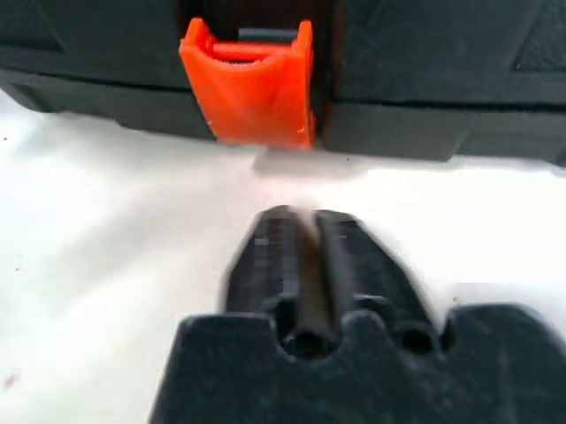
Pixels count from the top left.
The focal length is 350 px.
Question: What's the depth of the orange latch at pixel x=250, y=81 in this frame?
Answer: 3.1 in, roughly.

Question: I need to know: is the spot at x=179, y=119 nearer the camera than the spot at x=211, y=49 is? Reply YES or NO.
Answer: NO.

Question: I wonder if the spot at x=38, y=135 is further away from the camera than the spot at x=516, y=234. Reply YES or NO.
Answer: YES.

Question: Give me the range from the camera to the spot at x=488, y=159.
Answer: I'd say 4.5 in.

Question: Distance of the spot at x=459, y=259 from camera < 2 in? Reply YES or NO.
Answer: NO.

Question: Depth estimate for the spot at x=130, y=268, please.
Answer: Approximately 4.1 in.

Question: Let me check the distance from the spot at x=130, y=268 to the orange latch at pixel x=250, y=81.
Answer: It comes to 2.6 in.

